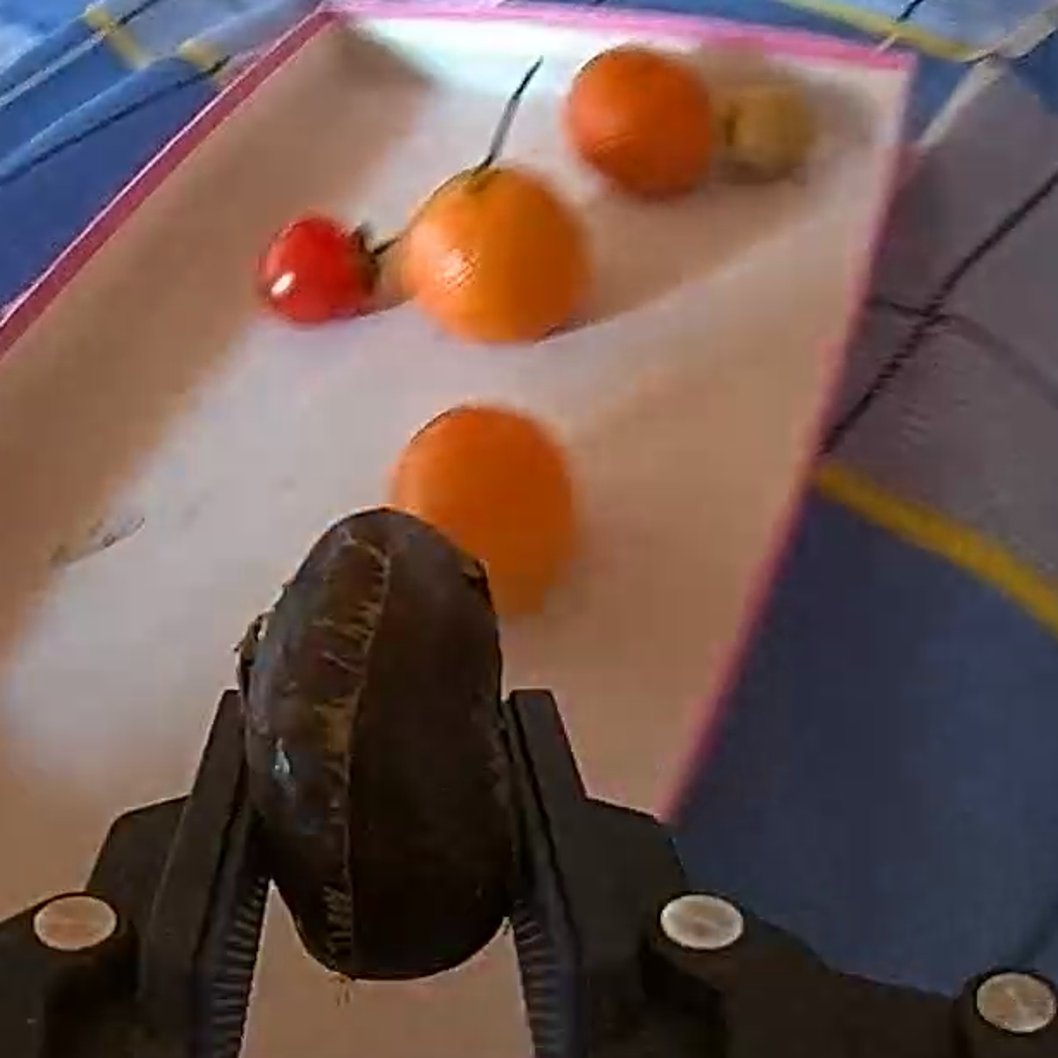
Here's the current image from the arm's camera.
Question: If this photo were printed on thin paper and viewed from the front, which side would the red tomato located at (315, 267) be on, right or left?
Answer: left

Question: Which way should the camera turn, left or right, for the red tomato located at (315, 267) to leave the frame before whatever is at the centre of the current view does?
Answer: right

